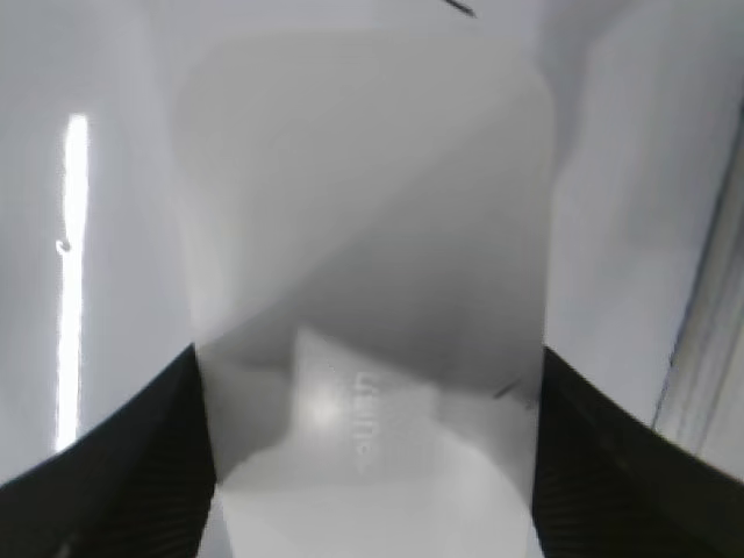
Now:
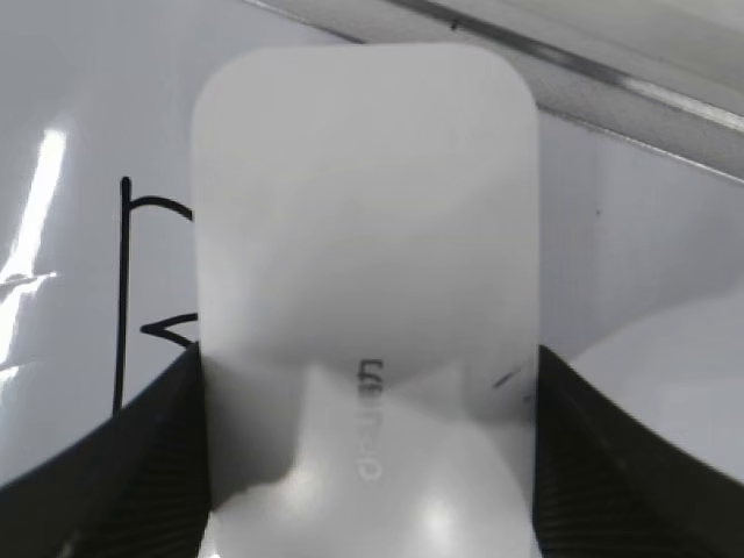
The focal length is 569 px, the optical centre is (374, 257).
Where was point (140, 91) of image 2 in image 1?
out of view
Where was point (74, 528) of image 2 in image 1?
on the gripper
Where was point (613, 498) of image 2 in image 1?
on the gripper
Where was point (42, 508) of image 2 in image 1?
on the gripper
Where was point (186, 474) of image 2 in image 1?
on the gripper
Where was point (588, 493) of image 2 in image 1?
on the gripper
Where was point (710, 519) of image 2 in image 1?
on the gripper
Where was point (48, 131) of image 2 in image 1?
out of view
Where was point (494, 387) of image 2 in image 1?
moved
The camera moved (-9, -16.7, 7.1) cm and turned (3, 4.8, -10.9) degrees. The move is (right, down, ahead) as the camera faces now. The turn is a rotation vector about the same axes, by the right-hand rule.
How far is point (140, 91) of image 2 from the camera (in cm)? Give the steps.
In image 1: out of view, so can't triangulate
Depth ~ 13.3 cm
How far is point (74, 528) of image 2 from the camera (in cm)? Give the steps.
In image 1: it moves with the camera, so can't triangulate
Depth ~ 6.2 cm
